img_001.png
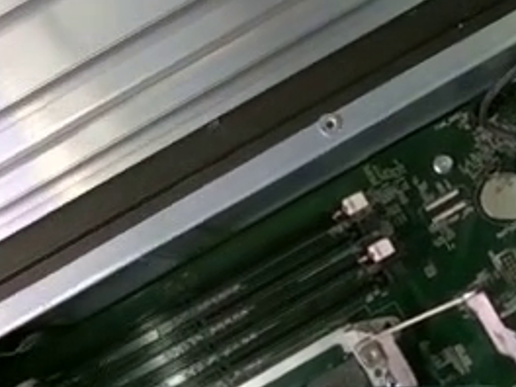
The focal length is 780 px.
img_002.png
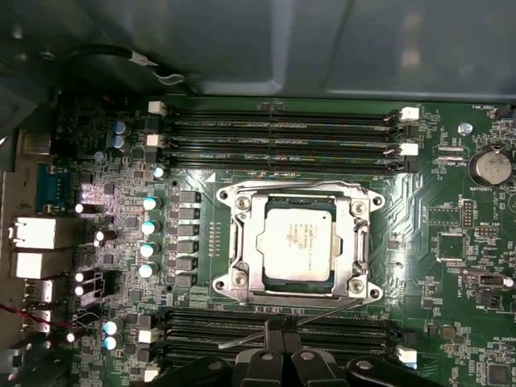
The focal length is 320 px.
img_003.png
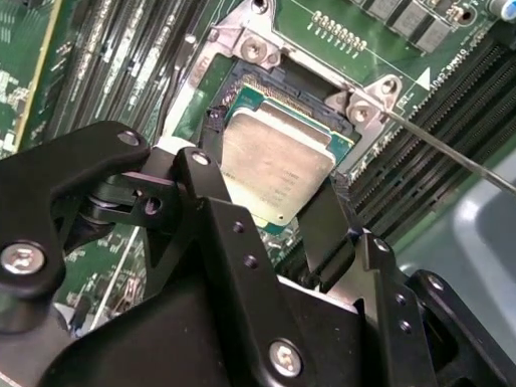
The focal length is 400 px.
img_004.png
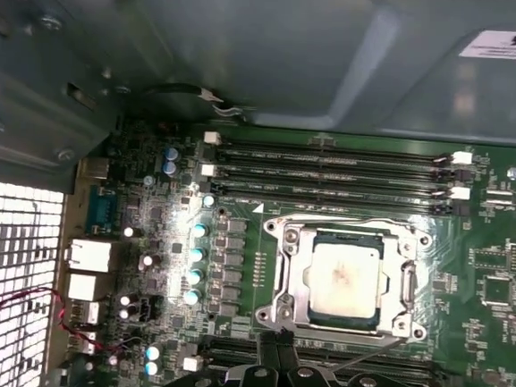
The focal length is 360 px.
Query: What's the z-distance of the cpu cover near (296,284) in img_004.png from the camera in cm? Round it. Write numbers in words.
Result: twenty-one centimetres
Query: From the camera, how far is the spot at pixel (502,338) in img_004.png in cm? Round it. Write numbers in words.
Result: twenty-one centimetres
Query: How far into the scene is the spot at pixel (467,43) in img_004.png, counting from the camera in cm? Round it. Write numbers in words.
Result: twelve centimetres
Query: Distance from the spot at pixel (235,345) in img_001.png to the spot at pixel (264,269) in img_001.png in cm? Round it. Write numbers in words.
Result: three centimetres
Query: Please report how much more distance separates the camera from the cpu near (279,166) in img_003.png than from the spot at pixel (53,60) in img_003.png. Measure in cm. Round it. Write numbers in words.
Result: three centimetres
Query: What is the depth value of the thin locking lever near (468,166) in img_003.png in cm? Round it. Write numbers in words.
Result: eleven centimetres
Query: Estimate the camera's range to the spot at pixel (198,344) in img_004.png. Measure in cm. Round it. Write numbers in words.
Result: twenty centimetres
